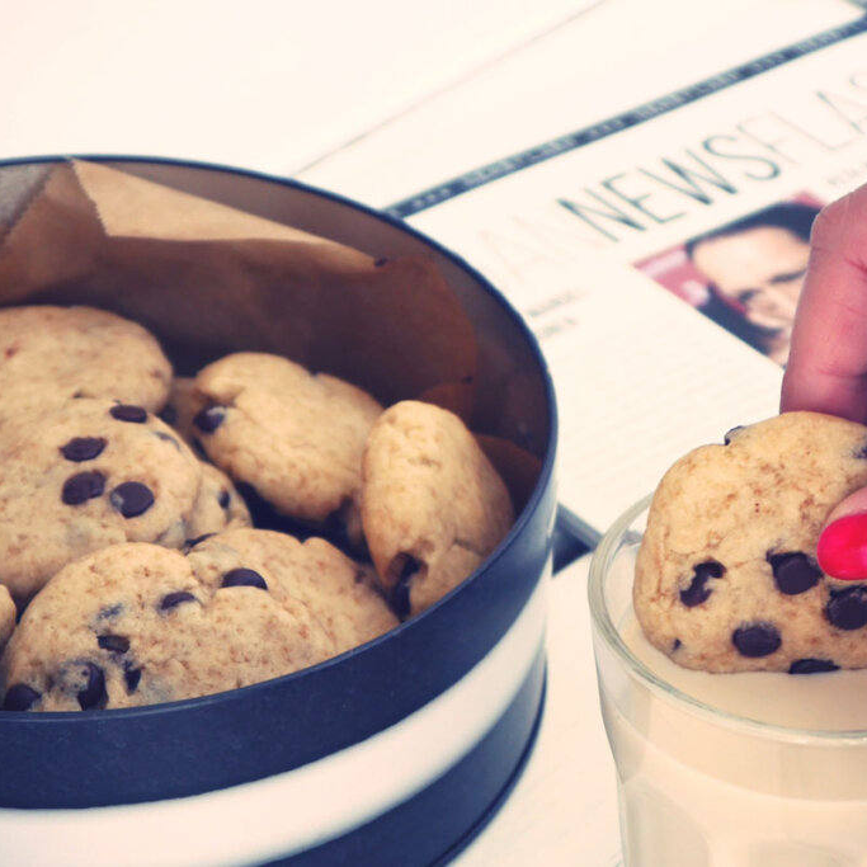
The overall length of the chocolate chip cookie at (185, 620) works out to 3 inches.
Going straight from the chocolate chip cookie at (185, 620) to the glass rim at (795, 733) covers 5 inches.
